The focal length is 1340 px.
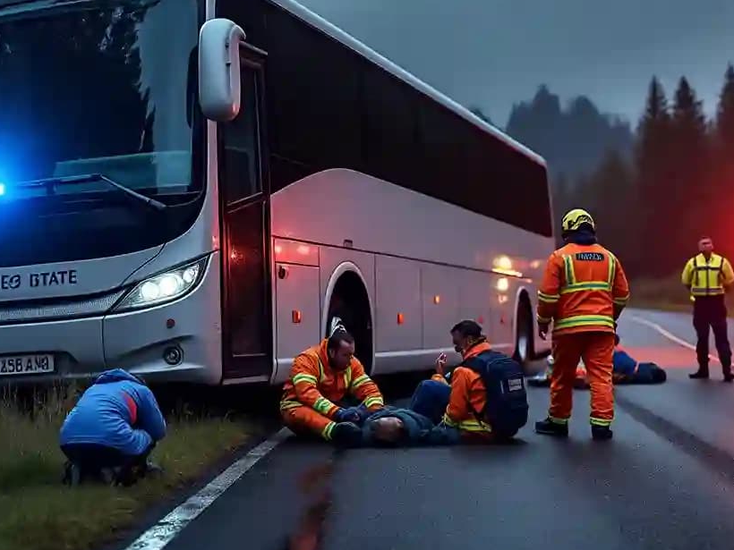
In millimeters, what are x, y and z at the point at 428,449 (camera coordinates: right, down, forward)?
(464, 1326, 10266)

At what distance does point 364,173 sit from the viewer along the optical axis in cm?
1403

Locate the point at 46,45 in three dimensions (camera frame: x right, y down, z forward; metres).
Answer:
(-2.51, -1.80, 10.37)

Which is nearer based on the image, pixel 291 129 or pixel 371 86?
pixel 291 129

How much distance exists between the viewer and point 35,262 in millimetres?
10091

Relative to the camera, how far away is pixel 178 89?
1010cm

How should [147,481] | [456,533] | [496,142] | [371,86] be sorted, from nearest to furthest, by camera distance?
1. [456,533]
2. [147,481]
3. [371,86]
4. [496,142]

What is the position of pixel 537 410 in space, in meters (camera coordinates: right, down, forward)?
(1.80, 1.43, 14.31)

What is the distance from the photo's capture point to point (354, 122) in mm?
13895

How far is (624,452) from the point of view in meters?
9.69

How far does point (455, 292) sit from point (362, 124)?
4027 mm

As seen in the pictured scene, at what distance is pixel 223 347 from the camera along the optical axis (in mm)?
10182

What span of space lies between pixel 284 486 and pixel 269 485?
0.37 feet

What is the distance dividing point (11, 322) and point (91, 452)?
3.19m

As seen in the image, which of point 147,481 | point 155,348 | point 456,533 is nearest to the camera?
point 456,533

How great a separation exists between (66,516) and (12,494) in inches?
40.0

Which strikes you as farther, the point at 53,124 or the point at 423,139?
the point at 423,139

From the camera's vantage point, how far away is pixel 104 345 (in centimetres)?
995

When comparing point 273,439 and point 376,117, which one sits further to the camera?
point 376,117

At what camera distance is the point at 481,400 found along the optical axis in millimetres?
10581

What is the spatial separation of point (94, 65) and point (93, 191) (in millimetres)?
1018

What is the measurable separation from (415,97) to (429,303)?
255cm

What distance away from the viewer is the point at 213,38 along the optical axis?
9.46 m
